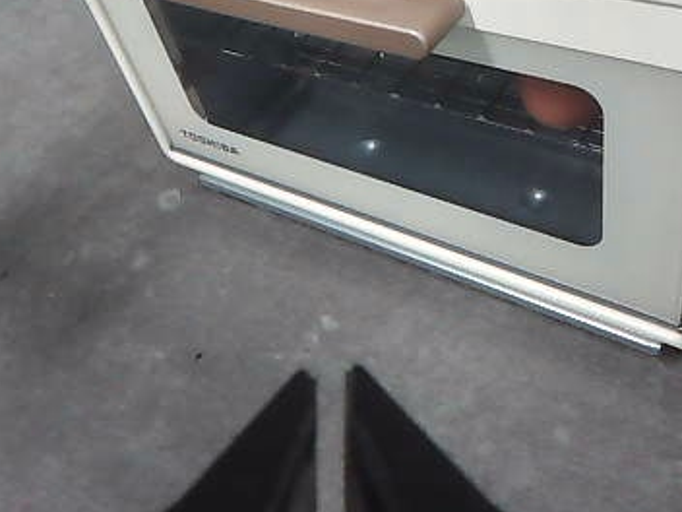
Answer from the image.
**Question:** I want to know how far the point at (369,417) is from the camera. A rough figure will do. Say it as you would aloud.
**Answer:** Four inches.

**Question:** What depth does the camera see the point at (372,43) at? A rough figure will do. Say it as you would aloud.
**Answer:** Eleven inches.

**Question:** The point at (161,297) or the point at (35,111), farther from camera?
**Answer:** The point at (35,111).

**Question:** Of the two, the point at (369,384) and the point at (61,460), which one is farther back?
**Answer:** The point at (61,460).

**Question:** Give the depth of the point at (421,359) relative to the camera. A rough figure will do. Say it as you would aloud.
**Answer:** Seventeen inches.

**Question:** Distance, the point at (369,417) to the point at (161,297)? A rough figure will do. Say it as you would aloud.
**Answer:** Fifteen inches.

